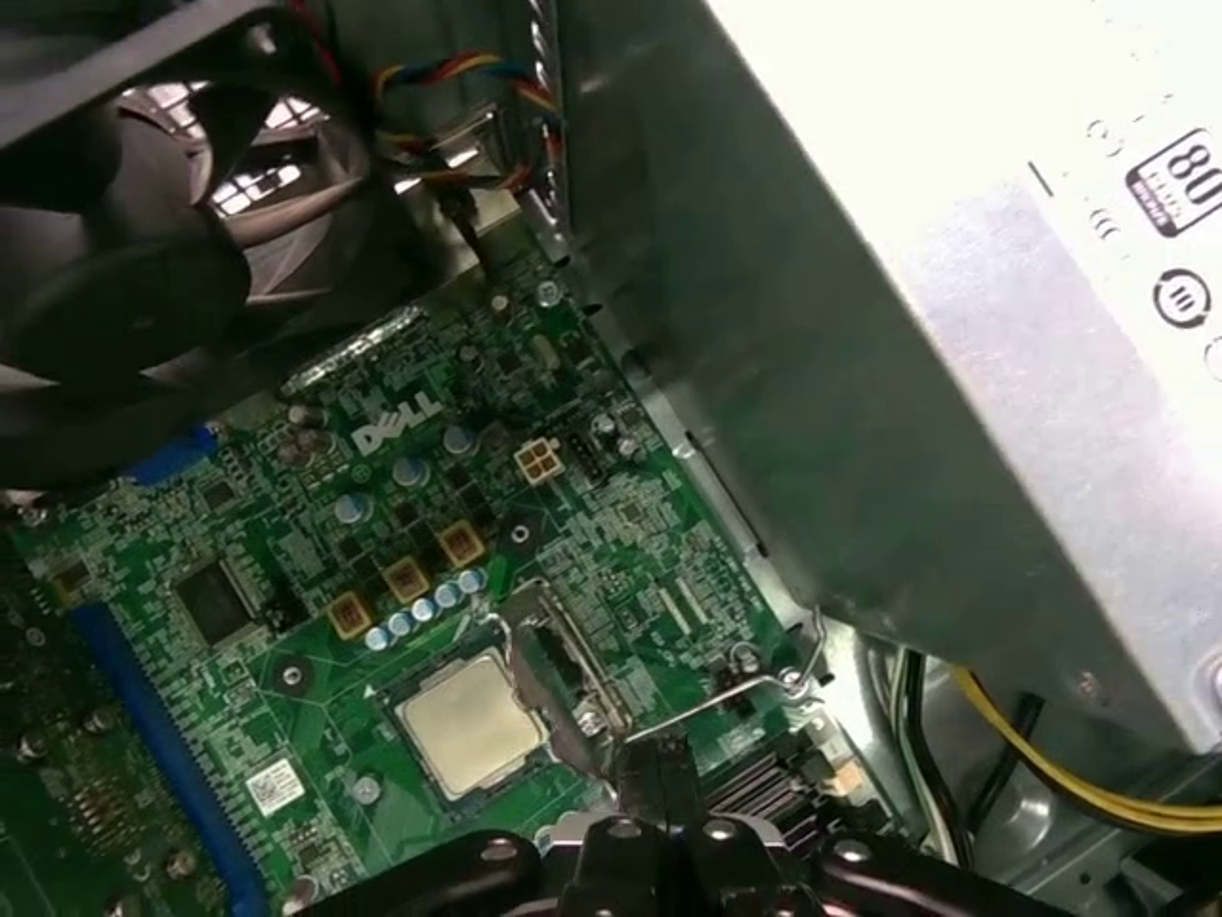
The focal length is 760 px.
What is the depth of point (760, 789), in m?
0.21
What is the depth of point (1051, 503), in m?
0.08
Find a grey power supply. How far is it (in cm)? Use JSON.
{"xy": [917, 383], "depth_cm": 8.8}
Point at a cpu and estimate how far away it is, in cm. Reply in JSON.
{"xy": [466, 725], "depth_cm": 20.7}
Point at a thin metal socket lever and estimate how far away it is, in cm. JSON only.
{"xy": [711, 700], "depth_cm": 21.4}
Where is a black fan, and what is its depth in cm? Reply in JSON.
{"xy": [172, 213], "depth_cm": 11.4}
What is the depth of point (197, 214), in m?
0.12
